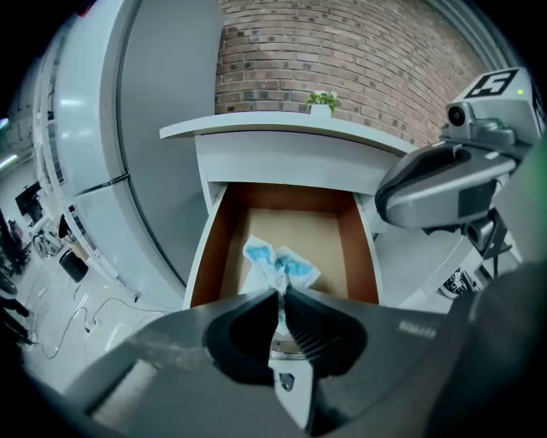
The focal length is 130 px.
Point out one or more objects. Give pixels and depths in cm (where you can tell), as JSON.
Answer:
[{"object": "open desk drawer", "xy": [338, 242], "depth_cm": 28.9}, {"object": "grey cabinet", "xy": [146, 129]}]

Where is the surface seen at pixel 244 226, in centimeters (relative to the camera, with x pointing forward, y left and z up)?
(32.2, 8.1, -1.0)

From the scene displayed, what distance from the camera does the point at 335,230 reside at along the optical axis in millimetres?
307

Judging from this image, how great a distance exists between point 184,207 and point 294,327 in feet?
1.60

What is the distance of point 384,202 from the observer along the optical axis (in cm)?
6.8

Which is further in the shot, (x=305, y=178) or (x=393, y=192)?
(x=305, y=178)

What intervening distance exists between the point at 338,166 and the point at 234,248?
0.876 feet

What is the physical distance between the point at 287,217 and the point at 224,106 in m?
0.67

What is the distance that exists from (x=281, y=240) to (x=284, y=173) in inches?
6.46

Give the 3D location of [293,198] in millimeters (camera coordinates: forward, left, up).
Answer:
(318, -42, 58)

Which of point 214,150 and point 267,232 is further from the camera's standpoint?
point 267,232

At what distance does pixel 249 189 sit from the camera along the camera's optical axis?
0.992 ft

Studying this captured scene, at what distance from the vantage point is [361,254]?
0.20 m

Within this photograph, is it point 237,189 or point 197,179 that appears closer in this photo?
point 237,189

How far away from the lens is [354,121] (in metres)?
0.50

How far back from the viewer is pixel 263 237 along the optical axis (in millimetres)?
307

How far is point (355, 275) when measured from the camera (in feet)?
0.68

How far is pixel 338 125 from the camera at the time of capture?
10.1 cm
